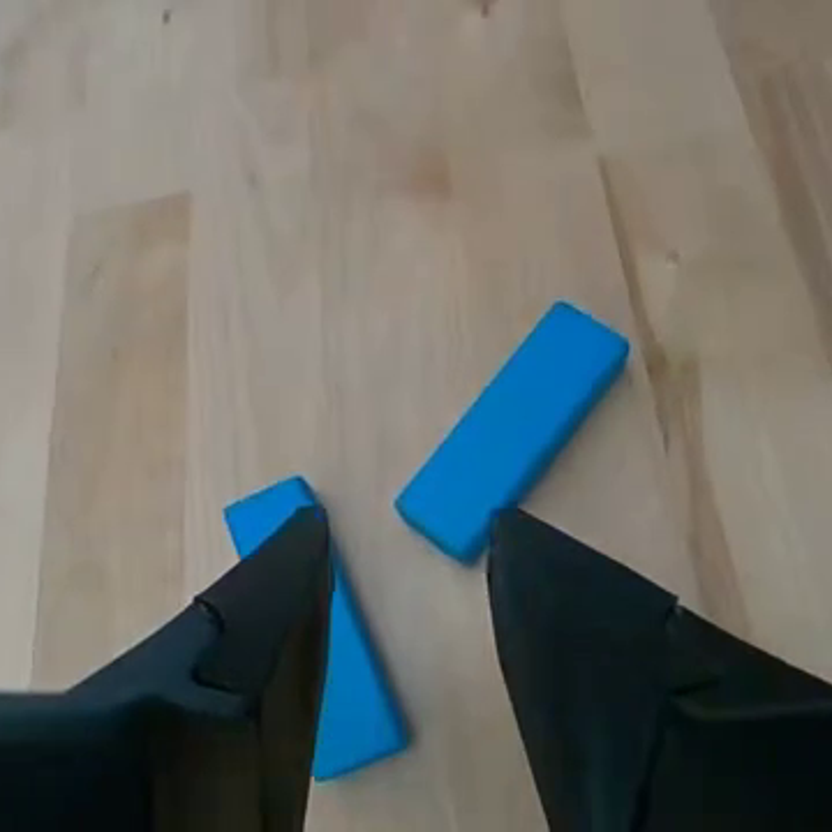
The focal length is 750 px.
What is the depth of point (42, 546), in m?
0.235
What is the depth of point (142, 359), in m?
0.253
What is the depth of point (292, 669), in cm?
7.3
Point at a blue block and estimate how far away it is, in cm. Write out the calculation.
Location: (500, 449)
Endpoints: (429, 537), (599, 324)
Apparent span = sqrt((599 - 429)^2 + (537 - 324)^2) = 273 px
True span ≈ 7.6 cm
Depth = focal length * true span / apparent span = 750 * 7.6 / 273 = 20.9 cm
